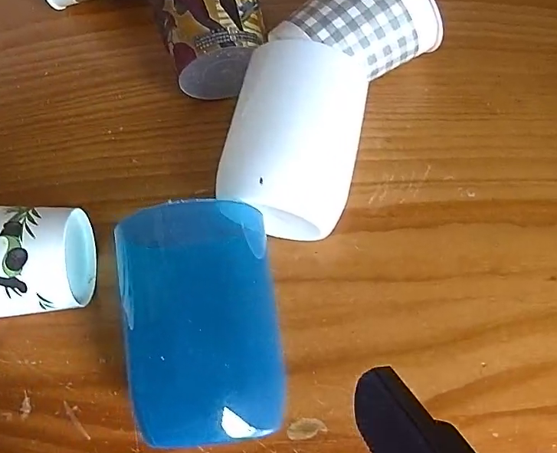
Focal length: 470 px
Which has the larger depth value, the spot at pixel (307, 149) or the spot at pixel (73, 154)? Return JSON. -> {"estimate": "spot at pixel (73, 154)"}
Which has the larger depth value, the spot at pixel (267, 333) or the spot at pixel (103, 204)? Return JSON. -> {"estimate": "spot at pixel (103, 204)"}
Which has the larger depth value, the spot at pixel (239, 172) or the spot at pixel (457, 5)? Return JSON. -> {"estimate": "spot at pixel (457, 5)"}
Give an estimate of the distance between the spot at pixel (457, 5) and the spot at pixel (239, 172). Measure in inches. Return JSON. -> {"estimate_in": 8.8}
What depth does the camera see the spot at pixel (553, 139) at (inches)? Return JSON. -> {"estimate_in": 10.3}
